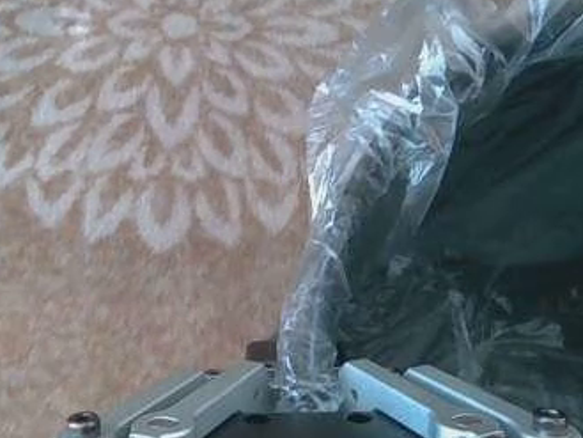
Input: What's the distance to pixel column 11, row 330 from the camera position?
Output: That's 458 mm.
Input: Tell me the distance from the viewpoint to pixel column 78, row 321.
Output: Depth: 468 mm.
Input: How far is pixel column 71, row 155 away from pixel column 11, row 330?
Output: 144 mm or so.
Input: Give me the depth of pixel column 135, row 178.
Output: 528 mm, roughly.
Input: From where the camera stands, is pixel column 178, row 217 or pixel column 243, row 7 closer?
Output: Pixel column 178, row 217, it seems.
